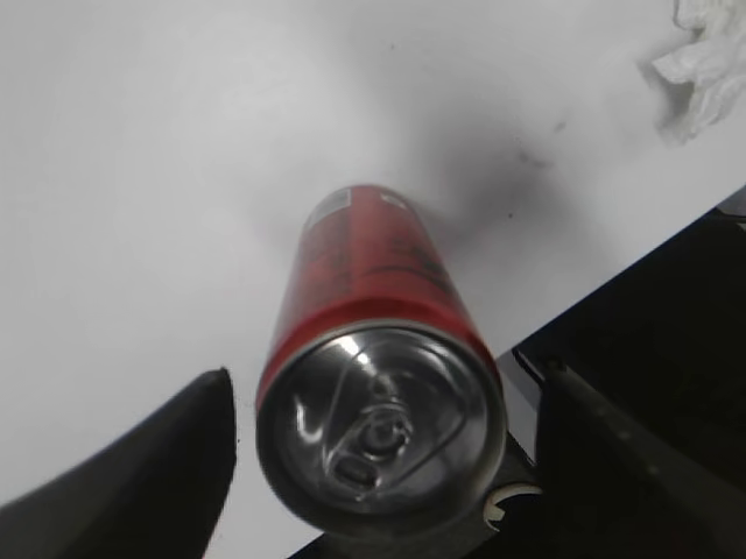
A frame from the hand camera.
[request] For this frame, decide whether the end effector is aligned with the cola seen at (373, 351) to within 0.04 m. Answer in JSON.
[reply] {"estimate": true}
